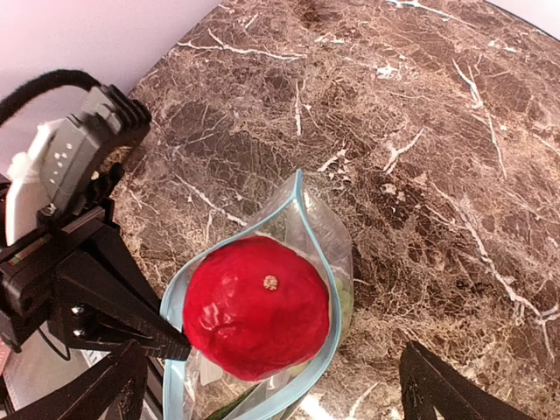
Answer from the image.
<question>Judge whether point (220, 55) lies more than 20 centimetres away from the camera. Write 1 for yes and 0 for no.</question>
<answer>1</answer>
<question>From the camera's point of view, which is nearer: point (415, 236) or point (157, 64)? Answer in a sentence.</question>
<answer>Looking at point (415, 236) and point (157, 64), what sits nearer the lens is point (415, 236).</answer>
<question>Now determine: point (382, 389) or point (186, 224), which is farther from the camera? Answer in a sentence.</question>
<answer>Seen from the camera, of point (382, 389) and point (186, 224) the further one is point (186, 224).</answer>
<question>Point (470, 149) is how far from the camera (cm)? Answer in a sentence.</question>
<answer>Seen from the camera, point (470, 149) lies at a depth of 26.9 centimetres.</answer>
